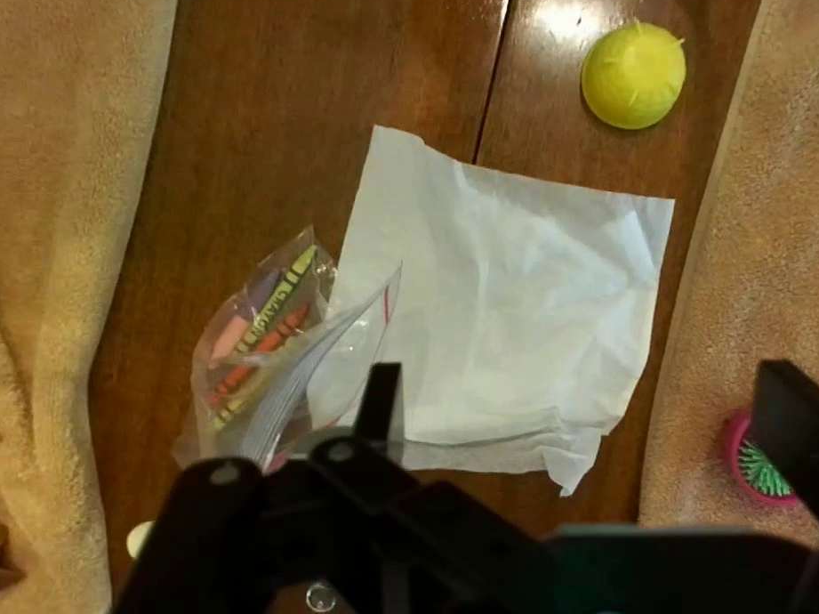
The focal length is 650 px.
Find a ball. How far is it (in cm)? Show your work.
Pixel: (634, 69)
Endpoints: (589, 52), (677, 96)
Span in pixels = √((677 − 589)² + (96 − 52)²) = 98 px
Actual span ≈ 5.5 cm
Depth = focal length × actual span / span in pixels = 650 × 5.5 / 98 = 36.5 cm
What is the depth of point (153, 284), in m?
0.394
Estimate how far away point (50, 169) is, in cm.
37.8
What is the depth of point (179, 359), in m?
0.397
